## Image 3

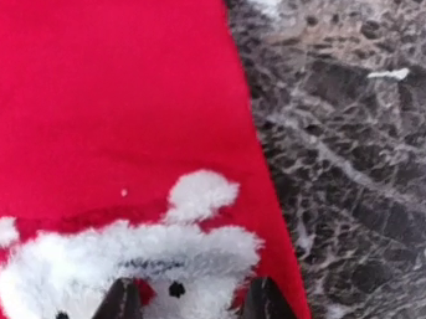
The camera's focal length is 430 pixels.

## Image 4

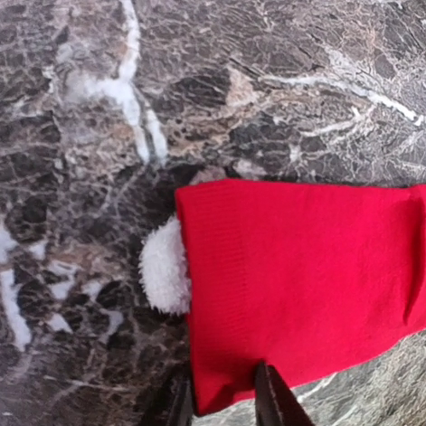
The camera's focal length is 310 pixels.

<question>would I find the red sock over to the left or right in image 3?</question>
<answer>left</answer>
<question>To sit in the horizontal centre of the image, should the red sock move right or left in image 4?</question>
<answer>left</answer>
